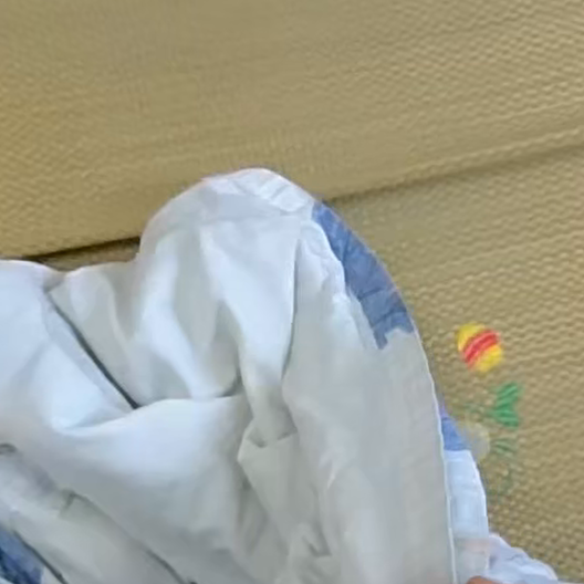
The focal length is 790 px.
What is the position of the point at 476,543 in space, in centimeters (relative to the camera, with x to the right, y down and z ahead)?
(9.1, 12.5, 37.7)

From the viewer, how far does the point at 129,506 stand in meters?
0.548

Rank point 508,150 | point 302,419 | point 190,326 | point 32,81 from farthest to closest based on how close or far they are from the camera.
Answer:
1. point 32,81
2. point 508,150
3. point 190,326
4. point 302,419

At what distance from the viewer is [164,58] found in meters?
0.733

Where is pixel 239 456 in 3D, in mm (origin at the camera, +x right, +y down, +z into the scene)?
(-35, 112, 540)

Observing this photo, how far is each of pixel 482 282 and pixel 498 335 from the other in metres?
0.048

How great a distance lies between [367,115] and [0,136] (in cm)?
30.8

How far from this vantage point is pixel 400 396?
0.478m

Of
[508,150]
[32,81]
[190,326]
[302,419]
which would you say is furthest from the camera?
[32,81]

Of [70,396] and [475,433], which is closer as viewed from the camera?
[70,396]

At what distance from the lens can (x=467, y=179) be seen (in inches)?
26.60

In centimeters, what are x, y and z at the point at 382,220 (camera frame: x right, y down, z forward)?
(7.8, -6.0, 67.8)

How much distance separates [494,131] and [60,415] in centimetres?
42.0

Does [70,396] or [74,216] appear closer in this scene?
[70,396]

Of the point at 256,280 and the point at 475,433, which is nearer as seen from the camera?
the point at 256,280

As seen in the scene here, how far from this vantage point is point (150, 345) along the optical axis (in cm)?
56.1

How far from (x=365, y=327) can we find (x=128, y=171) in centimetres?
27.4

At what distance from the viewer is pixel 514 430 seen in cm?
64.5

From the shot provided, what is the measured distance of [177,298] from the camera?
0.578 meters

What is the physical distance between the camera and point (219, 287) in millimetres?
549

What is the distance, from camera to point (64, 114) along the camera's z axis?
71.4 centimetres

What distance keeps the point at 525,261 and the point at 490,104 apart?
0.142m
